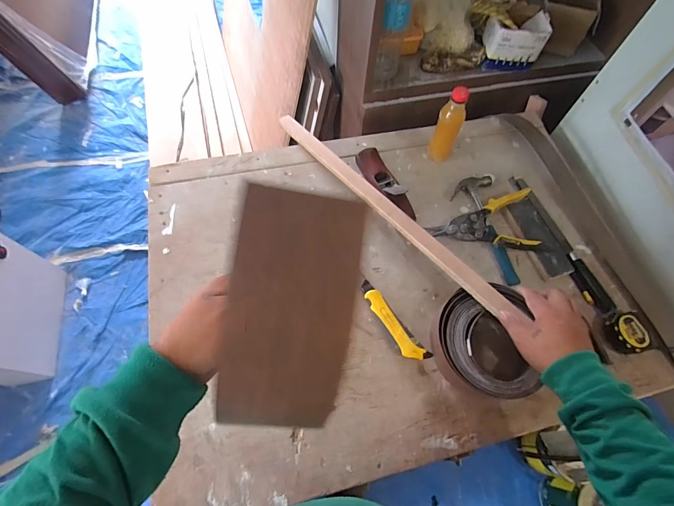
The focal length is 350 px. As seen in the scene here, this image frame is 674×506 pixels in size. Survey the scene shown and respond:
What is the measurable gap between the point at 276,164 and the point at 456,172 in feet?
1.332

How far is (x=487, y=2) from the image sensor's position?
2.745 feet

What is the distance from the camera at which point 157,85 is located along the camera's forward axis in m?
1.852

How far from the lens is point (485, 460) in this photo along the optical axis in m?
1.192

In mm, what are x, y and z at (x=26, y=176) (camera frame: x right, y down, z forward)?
(-1362, -337, 1593)

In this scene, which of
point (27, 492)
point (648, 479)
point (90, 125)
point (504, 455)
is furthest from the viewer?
point (90, 125)

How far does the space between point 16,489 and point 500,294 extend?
58.2cm

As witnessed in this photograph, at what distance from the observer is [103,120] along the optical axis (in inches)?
69.18

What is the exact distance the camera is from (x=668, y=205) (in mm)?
663

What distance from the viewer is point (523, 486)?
3.785 feet

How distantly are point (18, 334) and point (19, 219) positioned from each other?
58.3 cm

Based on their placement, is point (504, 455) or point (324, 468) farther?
point (504, 455)

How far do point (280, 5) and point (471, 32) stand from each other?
0.572 meters

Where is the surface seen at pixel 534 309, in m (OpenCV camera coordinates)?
(0.273, 0.078, 0.484)

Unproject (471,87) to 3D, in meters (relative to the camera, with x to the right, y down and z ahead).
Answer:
(0.362, -0.442, 0.931)

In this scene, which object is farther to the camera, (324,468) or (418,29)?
(418,29)

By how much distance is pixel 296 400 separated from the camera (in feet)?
0.534

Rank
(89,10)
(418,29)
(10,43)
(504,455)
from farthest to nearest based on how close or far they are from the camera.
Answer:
(89,10), (10,43), (504,455), (418,29)

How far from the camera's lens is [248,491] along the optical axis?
0.521 metres

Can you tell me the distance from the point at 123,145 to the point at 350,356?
1.664 meters

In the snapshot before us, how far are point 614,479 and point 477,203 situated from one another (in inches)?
20.29

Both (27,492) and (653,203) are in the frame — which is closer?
(27,492)

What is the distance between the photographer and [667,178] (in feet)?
2.153
